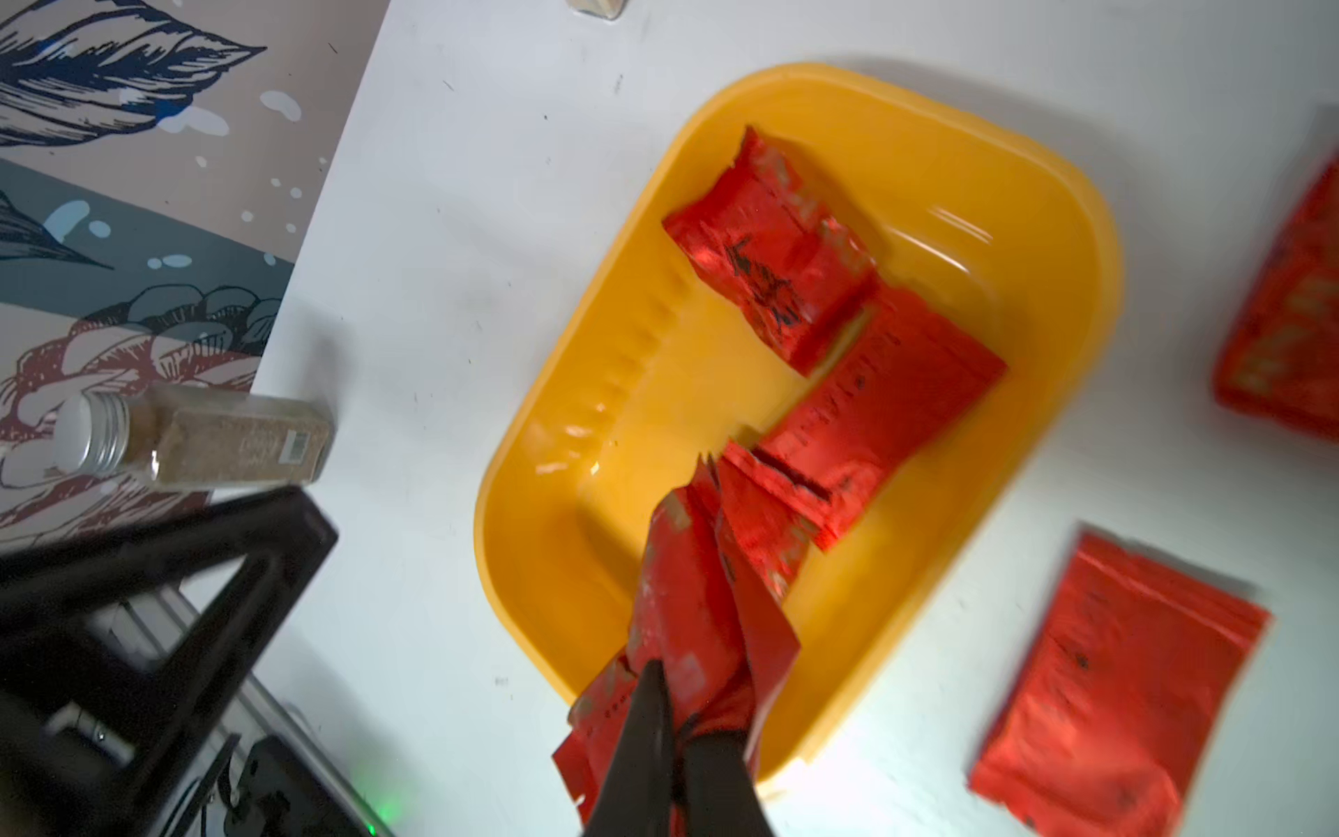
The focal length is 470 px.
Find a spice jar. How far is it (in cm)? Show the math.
Location: (188, 437)
Endpoints: (192, 386), (192, 489)
Size in pixels = 489 - 386 = 103 px
True size: about 5.7 cm
Depth = focal length * true size / size in pixels = 470 * 5.7 / 103 = 26.0 cm
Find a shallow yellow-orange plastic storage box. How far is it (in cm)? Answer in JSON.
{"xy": [983, 222], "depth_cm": 18.1}
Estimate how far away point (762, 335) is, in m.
0.203
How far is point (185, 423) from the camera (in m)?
0.264
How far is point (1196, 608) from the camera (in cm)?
16.8
